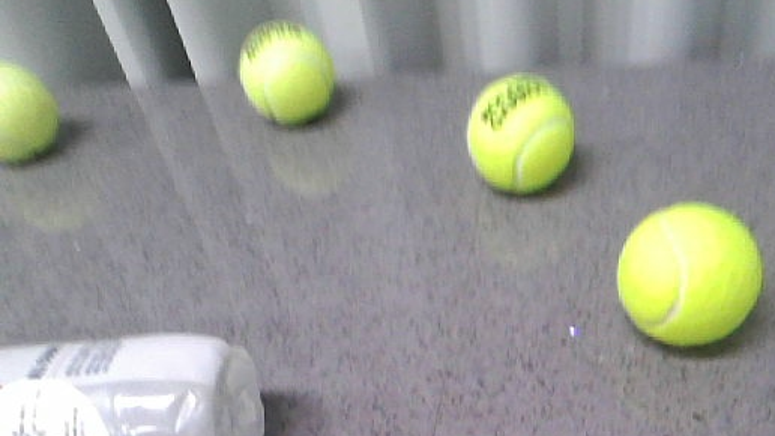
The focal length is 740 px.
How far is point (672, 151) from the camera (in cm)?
50.5
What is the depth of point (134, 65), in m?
0.657
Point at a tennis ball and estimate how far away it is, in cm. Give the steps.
Position in the image: (688, 265)
Edges: (618, 274), (762, 274)
Size in pixels = 762 - 618 = 144 px
Actual size ≈ 6.5 cm
Distance = focal length * actual size / size in pixels = 740 * 6.5 / 144 = 33.4 cm
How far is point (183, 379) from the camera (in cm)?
29.5
